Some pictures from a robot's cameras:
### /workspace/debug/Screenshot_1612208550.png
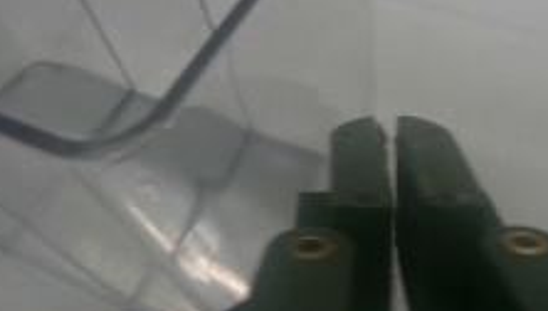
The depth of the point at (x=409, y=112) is 15.6 centimetres.
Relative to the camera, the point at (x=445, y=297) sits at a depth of 7.7 centimetres.
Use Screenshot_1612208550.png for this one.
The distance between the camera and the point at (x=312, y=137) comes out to 16.0 centimetres.
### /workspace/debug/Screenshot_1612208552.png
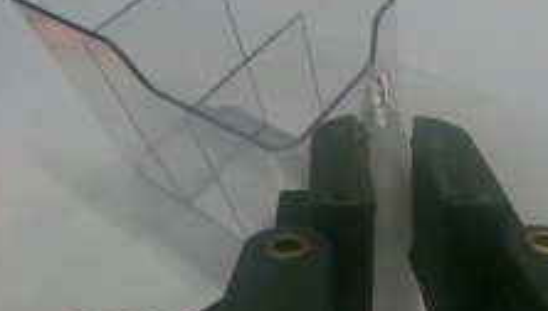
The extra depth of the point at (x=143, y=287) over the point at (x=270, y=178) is 6.6 centimetres.
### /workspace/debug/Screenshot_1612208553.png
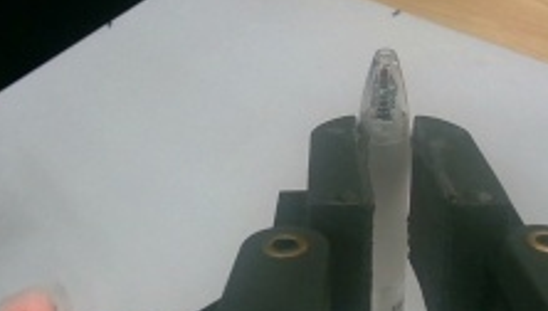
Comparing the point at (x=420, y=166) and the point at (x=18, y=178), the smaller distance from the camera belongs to the point at (x=420, y=166).
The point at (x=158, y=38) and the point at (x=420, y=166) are 36.0 centimetres apart.
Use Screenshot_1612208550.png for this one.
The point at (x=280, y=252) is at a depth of 7.2 centimetres.
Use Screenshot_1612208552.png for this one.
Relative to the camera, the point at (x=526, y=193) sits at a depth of 21.9 centimetres.
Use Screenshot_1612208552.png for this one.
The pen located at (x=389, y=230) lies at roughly 9.2 centimetres from the camera.
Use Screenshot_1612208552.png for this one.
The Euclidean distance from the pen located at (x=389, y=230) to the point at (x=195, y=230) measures 16.5 centimetres.
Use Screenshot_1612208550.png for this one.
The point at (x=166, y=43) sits 19.7 centimetres from the camera.
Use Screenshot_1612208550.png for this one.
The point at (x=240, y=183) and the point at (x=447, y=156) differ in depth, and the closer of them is the point at (x=447, y=156).
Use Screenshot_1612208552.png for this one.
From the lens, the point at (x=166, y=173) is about 23.9 centimetres away.
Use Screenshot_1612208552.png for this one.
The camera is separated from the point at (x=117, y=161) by 28.6 centimetres.
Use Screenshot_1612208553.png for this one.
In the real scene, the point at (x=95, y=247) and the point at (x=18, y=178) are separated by 9.2 centimetres, point to point.
